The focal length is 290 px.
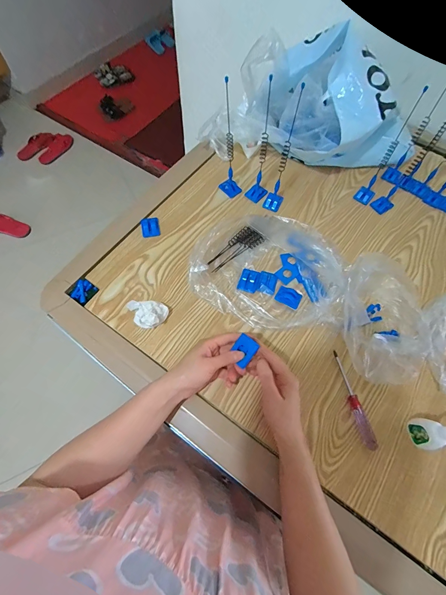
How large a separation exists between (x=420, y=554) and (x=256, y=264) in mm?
487

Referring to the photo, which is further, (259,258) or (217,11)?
(217,11)

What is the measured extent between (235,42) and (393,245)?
940 mm

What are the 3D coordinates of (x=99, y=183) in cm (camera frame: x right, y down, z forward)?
(-78.9, -72.6, 186.0)

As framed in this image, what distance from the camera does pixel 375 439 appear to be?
44.5cm

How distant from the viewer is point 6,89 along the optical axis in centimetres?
191.4

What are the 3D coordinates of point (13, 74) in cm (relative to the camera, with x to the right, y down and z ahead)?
(-134.6, -143.2, 187.4)

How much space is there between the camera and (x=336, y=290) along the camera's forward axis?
52.1cm

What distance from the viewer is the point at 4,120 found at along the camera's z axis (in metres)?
1.942

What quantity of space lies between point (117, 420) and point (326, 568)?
0.306 m

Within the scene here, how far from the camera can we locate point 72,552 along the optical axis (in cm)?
24.0

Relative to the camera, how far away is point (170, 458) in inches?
20.53

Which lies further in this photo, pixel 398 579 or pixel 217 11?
pixel 217 11

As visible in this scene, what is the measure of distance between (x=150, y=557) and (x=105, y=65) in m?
2.875

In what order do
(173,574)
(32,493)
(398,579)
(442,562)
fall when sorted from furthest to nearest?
(398,579)
(442,562)
(32,493)
(173,574)

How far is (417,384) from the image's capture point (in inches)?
18.99

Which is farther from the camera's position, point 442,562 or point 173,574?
point 442,562

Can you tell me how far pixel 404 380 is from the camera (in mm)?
482

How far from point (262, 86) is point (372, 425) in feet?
2.403

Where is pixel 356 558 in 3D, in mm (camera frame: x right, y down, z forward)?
(213, 415, 464)

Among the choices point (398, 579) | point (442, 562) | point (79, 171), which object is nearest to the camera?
point (442, 562)

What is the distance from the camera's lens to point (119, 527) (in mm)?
279

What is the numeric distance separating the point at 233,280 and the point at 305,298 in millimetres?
137
